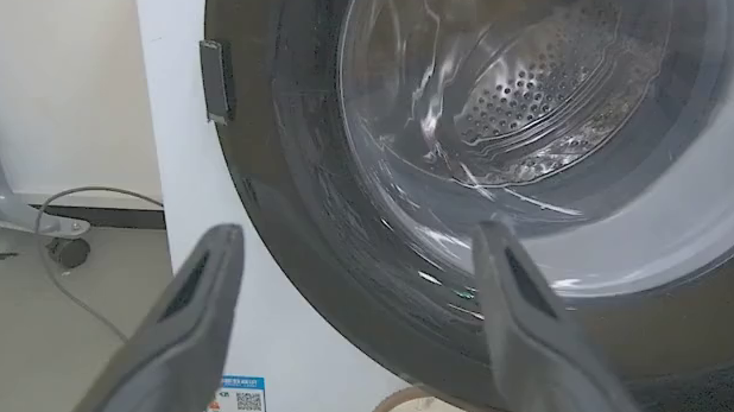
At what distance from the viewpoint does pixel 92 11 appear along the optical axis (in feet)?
3.227

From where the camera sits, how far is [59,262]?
105.8cm

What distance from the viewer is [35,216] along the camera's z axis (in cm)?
111.4

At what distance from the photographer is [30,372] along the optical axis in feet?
2.713

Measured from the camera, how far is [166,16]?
0.444 m

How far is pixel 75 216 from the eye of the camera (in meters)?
1.173

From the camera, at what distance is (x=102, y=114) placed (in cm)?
107.6

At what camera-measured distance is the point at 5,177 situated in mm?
1110
